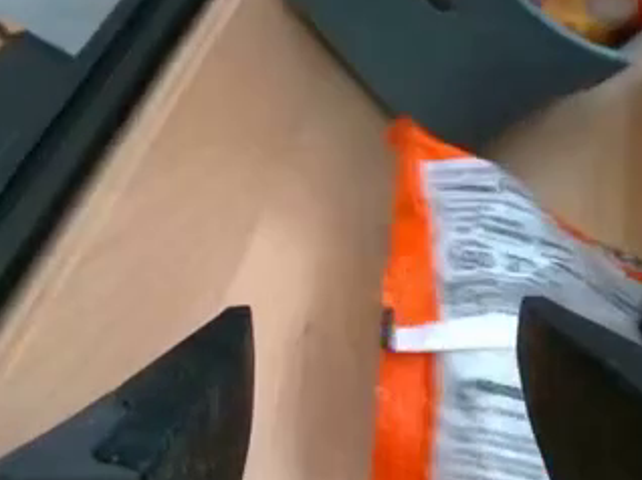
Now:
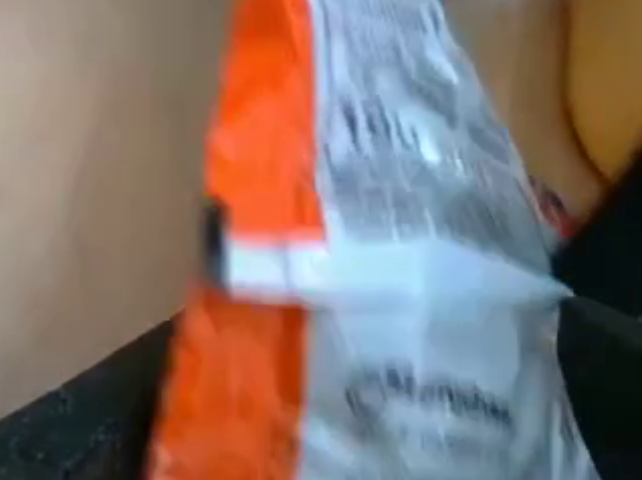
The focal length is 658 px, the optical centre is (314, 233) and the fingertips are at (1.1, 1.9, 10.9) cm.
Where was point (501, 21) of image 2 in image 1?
[610, 114]
